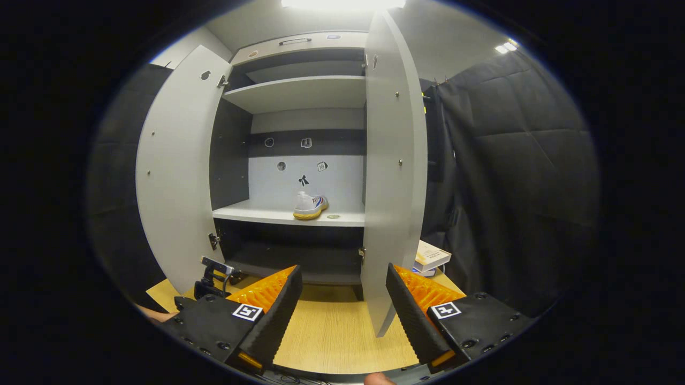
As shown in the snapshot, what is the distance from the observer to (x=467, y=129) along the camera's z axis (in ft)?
2.43

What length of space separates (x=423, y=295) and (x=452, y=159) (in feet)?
3.71

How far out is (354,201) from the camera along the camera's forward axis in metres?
0.69

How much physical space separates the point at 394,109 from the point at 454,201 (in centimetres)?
102.6

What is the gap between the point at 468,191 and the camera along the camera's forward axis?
2.653 ft

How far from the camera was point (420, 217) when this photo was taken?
0.16 metres

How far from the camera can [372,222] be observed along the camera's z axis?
13.04 inches

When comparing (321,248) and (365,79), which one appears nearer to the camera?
(365,79)

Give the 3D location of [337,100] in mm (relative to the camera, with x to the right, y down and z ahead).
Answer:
(-24, -407, 549)

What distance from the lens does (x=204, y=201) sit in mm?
372

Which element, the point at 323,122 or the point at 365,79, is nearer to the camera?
the point at 365,79

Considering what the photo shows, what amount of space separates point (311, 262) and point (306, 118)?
62.8 cm

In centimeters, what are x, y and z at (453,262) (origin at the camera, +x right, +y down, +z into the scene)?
(70.2, 48.5, 86.6)

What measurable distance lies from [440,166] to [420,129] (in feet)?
3.31

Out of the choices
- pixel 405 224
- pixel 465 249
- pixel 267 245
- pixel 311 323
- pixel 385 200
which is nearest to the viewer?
pixel 405 224

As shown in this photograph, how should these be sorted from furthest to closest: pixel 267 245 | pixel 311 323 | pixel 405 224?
pixel 267 245 > pixel 311 323 > pixel 405 224

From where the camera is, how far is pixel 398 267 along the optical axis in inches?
5.08

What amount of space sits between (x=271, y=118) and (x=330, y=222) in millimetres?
578

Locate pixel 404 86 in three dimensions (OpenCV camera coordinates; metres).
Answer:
(0.066, -0.137, 0.143)

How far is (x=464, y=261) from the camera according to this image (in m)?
0.78

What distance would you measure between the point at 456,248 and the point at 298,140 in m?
1.12

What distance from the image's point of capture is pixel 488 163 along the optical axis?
62.9 cm

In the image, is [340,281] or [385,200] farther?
[340,281]
